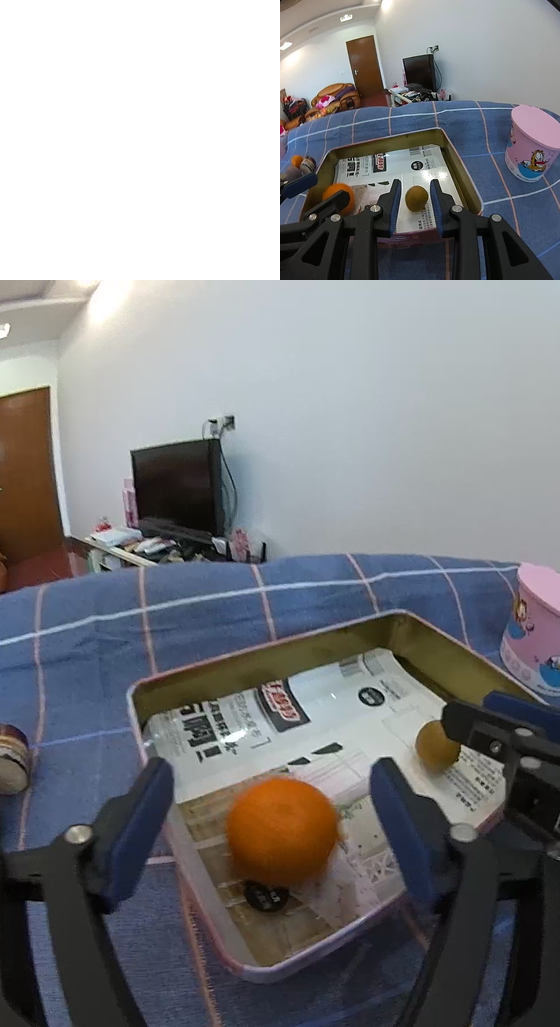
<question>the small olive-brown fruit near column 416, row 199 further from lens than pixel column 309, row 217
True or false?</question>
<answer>True</answer>
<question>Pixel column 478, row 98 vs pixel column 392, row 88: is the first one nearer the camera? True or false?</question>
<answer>True</answer>
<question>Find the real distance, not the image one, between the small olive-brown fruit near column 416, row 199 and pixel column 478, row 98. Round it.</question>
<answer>116 centimeters</answer>
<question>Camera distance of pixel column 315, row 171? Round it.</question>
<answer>22 centimeters</answer>
